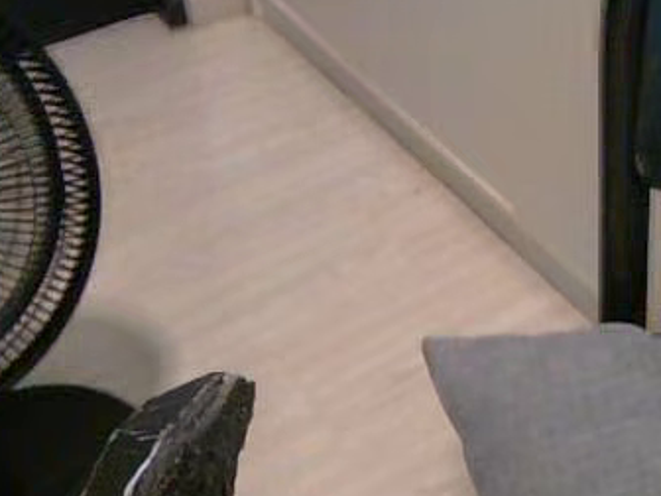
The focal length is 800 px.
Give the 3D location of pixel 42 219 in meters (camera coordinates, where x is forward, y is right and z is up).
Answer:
(0.592, -0.210, 0.020)

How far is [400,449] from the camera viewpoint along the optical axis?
2.900 feet

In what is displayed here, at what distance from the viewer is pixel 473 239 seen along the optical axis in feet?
3.45

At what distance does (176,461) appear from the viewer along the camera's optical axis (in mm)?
85

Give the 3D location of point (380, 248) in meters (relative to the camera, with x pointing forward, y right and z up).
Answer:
(1.058, 0.067, -0.002)

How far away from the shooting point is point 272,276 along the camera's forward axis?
3.442ft

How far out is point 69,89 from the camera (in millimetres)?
569

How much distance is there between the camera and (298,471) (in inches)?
34.49

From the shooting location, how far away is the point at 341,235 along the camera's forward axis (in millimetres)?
1080

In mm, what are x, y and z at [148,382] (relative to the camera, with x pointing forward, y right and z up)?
(962, -217, -162)

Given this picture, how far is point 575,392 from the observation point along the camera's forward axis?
30.5cm

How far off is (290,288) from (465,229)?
244mm

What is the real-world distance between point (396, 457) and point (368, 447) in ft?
0.11

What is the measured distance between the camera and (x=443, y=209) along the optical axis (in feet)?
3.57
